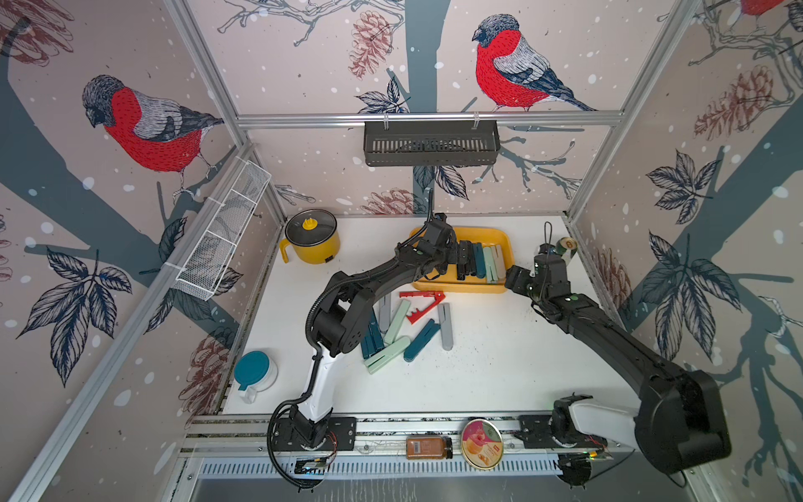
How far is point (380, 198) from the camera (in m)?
1.221
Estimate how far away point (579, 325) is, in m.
0.574
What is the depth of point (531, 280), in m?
0.770
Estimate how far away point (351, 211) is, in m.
1.267
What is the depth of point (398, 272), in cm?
65.6
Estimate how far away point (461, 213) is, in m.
1.260
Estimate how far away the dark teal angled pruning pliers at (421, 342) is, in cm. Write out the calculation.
Opposite edges: (406, 361), (436, 324)
Real size ≈ 13.7 cm
Size in pixels = √((436 - 406)² + (361 - 324)²) = 48 px
Focal length ≈ 300 px
Distance = focal length · real size / size in pixels = 300 · 13.7 / 48 = 85.6 cm
